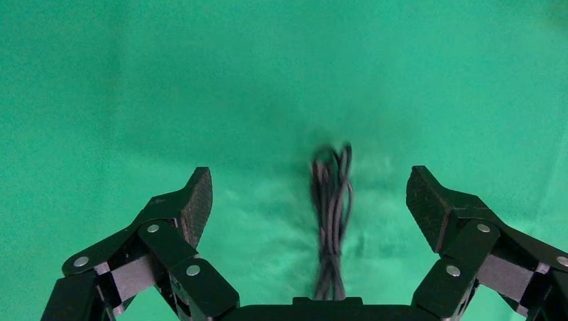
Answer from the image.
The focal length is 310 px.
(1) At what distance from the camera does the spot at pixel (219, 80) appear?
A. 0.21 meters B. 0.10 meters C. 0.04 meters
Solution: A
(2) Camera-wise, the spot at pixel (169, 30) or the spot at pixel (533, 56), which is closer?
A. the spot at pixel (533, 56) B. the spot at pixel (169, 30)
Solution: B
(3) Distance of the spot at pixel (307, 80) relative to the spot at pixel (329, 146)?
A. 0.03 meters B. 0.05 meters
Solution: B
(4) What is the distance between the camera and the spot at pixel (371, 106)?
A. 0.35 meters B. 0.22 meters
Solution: B
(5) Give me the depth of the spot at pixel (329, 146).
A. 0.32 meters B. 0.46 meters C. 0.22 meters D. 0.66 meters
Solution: C
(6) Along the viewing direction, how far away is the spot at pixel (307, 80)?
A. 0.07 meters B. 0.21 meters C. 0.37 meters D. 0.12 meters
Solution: B
